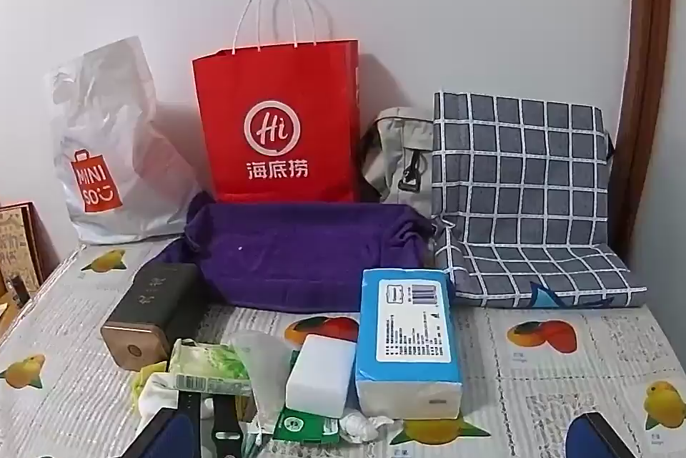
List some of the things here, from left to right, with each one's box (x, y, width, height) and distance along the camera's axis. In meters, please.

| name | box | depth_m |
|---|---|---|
| white plastic bag | [48, 37, 151, 207] | 0.554 |
| dark brown box | [101, 263, 107, 108] | 0.423 |
| purple cloth | [158, 195, 274, 118] | 0.601 |
| green tissue pack | [168, 339, 84, 57] | 0.358 |
| white plastic bag | [227, 330, 66, 105] | 0.401 |
| white sponge | [285, 334, 72, 84] | 0.366 |
| blue tissue box | [355, 269, 107, 151] | 0.367 |
| beige backpack | [362, 107, 72, 111] | 0.638 |
| gray plaid fabric | [432, 93, 213, 215] | 0.584 |

